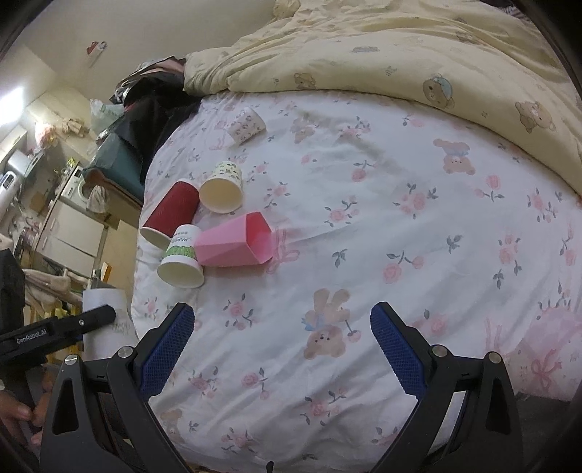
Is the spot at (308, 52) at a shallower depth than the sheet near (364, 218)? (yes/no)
No
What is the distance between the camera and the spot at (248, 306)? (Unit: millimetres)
277mm.
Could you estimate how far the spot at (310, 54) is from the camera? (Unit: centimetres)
Looks like 36.1cm.
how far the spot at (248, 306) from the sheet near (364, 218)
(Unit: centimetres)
I get 18.0cm.
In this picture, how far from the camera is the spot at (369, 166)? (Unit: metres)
0.278m, roughly.
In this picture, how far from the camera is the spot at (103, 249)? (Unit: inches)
That's 78.9in.
